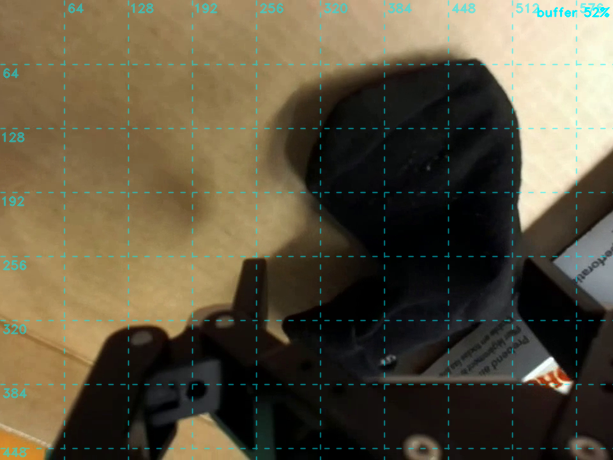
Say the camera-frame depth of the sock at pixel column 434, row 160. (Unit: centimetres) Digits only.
17

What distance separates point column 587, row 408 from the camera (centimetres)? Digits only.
8

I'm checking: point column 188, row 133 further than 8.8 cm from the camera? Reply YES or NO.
YES.

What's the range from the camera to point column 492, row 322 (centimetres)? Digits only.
20

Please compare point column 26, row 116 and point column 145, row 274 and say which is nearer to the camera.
point column 26, row 116

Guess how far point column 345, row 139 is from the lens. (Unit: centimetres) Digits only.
16

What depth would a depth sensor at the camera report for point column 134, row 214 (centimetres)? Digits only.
18

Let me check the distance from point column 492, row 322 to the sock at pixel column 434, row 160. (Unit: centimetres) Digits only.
8

